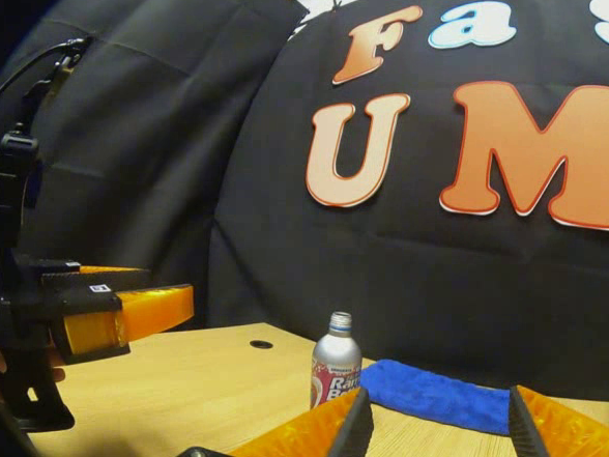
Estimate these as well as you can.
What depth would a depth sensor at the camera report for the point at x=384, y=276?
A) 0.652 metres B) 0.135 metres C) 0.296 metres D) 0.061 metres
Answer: A) 0.652 metres
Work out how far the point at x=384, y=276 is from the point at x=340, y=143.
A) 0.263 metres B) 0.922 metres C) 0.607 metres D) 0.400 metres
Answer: D) 0.400 metres
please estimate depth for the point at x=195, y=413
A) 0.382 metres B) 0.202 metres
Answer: A) 0.382 metres
